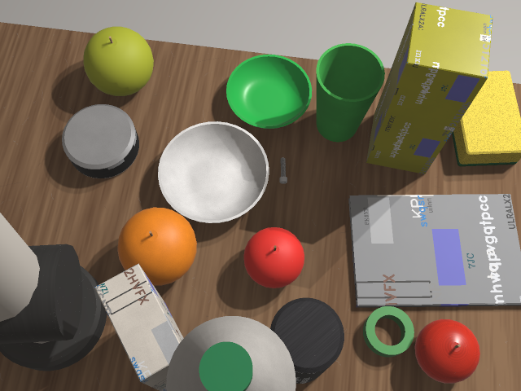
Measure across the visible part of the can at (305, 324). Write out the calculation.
Real size: about 6.5 cm
Endpoints: (294, 300), (326, 369)
Size in the image = sqrt((326 - 294)^2 + (369 - 300)^2) = 76 px
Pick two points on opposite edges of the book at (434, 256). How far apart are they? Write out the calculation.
Real size: about 13.0 cm
Endpoints: (434, 195), (435, 306)
Size in the image = sqrt((435 - 434)^2 + (306 - 195)^2) = 111 px
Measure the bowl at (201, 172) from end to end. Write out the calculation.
Real size: about 12.6 cm
Endpoints: (158, 172), (269, 172)
Size in the image = 269 - 158 = 111 px
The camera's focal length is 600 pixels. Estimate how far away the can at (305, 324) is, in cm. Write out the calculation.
Distance = focal length * real size / size in the image = 600 * 6.5 / 76 = 51.3 cm
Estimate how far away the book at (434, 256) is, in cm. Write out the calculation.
Distance = focal length * real size / size in the image = 600 * 13.0 / 111 = 70.3 cm
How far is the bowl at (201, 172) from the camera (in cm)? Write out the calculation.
Distance = focal length * real size / size in the image = 600 * 12.6 / 111 = 68.1 cm
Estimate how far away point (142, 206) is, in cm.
70.2
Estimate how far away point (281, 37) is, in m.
1.716
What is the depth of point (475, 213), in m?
0.691
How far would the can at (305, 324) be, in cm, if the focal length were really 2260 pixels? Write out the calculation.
Distance = focal length * real size / size in the image = 2260 * 6.5 / 76 = 193.3 cm
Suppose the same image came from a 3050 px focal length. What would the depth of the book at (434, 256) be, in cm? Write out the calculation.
Distance = focal length * real size / size in the image = 3050 * 13.0 / 111 = 357.2 cm
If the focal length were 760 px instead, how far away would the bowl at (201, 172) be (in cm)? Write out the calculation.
Distance = focal length * real size / size in the image = 760 * 12.6 / 111 = 86.3 cm
